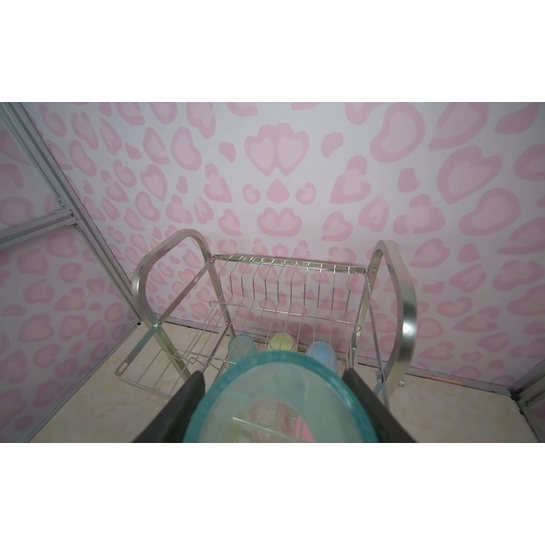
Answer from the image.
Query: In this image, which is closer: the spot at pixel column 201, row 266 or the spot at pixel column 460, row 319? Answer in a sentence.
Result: Looking at the spot at pixel column 201, row 266 and the spot at pixel column 460, row 319, the camera sits closer to the spot at pixel column 460, row 319.
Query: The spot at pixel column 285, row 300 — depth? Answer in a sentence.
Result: The range from the camera to the spot at pixel column 285, row 300 is 0.547 m.
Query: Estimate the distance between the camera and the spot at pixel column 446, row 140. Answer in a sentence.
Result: The depth of the spot at pixel column 446, row 140 is 0.281 m.
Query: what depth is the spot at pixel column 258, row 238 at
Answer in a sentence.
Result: The camera sees the spot at pixel column 258, row 238 at a depth of 0.462 m.
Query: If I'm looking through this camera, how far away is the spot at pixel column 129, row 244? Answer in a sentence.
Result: Seen from the camera, the spot at pixel column 129, row 244 lies at a depth of 0.598 m.
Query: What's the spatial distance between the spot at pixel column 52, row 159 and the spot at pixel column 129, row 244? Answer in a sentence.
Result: The real-world distance between the spot at pixel column 52, row 159 and the spot at pixel column 129, row 244 is approximately 0.246 m.
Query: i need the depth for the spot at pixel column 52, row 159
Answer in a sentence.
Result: The estimated depth of the spot at pixel column 52, row 159 from the camera is 0.486 m.
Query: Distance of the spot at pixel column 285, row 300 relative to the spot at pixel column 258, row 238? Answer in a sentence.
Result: The segment joining the spot at pixel column 258, row 238 and the spot at pixel column 285, row 300 has a length of 0.190 m.
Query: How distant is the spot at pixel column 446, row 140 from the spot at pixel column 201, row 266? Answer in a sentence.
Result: The spot at pixel column 201, row 266 and the spot at pixel column 446, row 140 sit about 0.573 m from each other.
